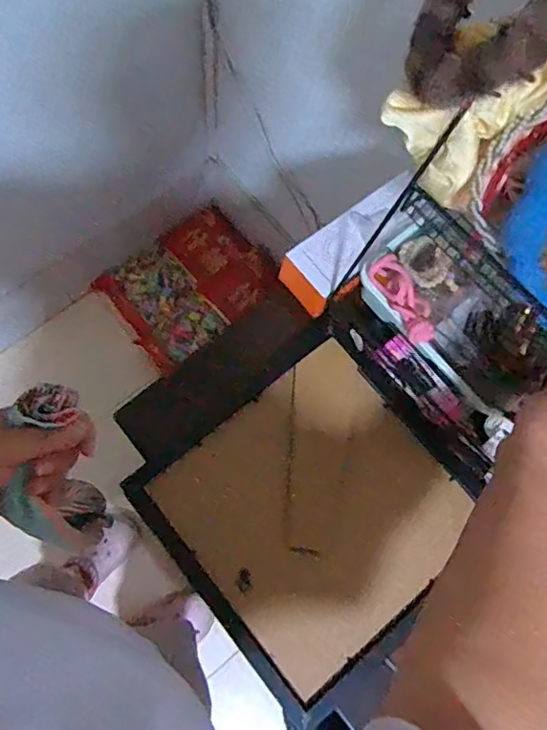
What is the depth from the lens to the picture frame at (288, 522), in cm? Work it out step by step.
Edges: (234, 412), (398, 615)
Actual span across the view ≈ 25.4 cm
Span in the image = √((398 - 234)² + (615 - 412)²) = 261 px
Focal length ≈ 540 px
Depth = focal length × actual span / span in the image = 540 × 25.4 / 261 = 52.6 cm
